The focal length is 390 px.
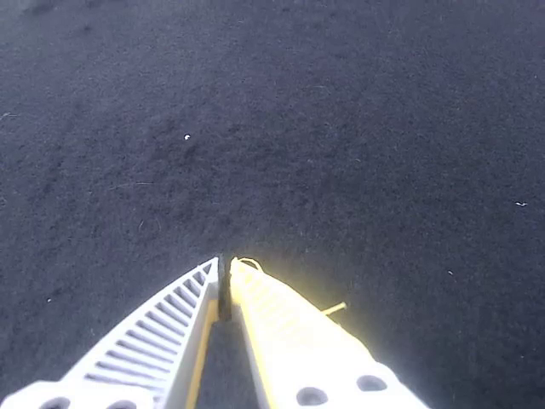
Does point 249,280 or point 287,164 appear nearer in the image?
point 249,280

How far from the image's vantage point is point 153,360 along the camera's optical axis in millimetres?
83

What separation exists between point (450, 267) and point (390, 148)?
7.7 cm

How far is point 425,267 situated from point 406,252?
0.01 m

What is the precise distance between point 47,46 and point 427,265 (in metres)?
0.34

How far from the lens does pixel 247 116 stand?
0.822 ft

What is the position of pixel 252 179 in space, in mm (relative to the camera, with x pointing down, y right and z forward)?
(-12, -6, 225)

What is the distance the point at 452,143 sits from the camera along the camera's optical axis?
230 mm

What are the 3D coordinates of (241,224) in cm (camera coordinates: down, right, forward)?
(1.4, -1.1, 20.9)

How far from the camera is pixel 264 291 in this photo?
0.368 ft

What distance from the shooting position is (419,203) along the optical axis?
0.21 meters

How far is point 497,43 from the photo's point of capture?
0.900 ft

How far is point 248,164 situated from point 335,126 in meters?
0.06

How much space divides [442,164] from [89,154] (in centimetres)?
21.6

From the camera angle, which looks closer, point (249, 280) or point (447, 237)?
point (249, 280)

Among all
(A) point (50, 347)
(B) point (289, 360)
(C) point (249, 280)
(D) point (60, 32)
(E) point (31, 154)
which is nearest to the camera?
(B) point (289, 360)

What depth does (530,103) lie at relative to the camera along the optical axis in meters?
0.24

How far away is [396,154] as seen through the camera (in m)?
0.23

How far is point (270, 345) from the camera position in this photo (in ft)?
0.29

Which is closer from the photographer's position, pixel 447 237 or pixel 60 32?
pixel 447 237

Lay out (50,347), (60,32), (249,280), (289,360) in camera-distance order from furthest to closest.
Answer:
(60,32), (50,347), (249,280), (289,360)

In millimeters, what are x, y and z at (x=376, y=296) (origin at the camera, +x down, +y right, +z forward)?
(46, 55, 185)

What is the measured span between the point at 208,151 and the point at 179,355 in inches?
6.52
